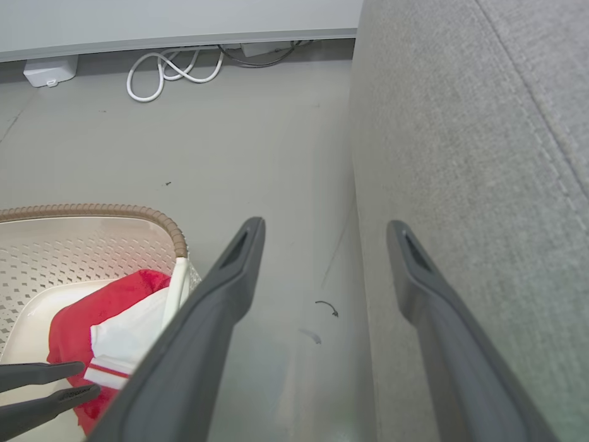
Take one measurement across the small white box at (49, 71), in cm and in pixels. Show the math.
Actual size ~ 9.9 cm
Edge pixels: (24, 74), (75, 69)
Size in pixels = sqrt((75 - 24)**2 + (74 - 69)**2) = 51 px
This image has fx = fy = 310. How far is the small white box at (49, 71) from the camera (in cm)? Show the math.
Distance from the camera = focal length * actual size / size in pixels = 310 * 9.9 / 51 = 60.2 cm
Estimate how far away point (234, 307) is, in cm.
8.2
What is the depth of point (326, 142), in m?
0.554
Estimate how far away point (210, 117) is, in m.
0.585
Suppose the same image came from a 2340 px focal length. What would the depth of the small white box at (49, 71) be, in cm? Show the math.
Distance from the camera = focal length * actual size / size in pixels = 2340 * 9.9 / 51 = 454.2 cm
